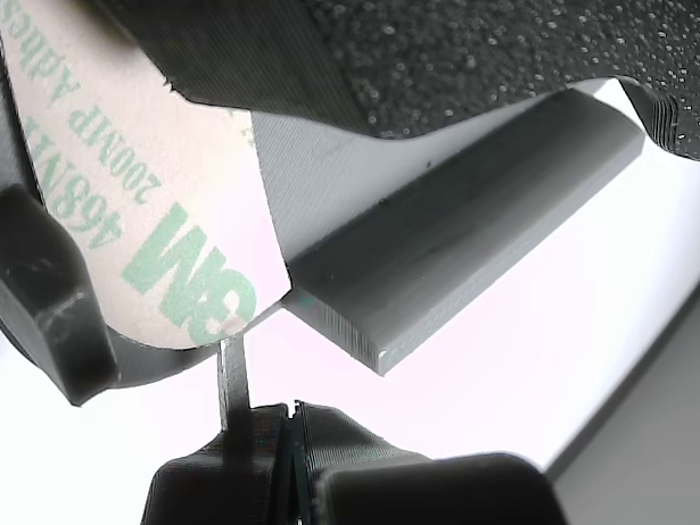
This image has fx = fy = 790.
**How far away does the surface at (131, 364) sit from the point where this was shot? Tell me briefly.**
The distance between the lens and the surface at (131, 364) is 10 centimeters.

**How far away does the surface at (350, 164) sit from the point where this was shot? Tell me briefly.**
The distance between the lens and the surface at (350, 164) is 12 centimeters.

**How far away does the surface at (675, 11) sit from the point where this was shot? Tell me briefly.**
The distance between the lens and the surface at (675, 11) is 6 centimeters.

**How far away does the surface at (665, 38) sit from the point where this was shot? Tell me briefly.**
The distance between the lens and the surface at (665, 38) is 6 centimeters.

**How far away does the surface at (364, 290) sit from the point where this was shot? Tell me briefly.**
The distance between the lens and the surface at (364, 290) is 12 centimeters.

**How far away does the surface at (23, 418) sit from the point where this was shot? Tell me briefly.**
The distance between the lens and the surface at (23, 418) is 15 centimeters.

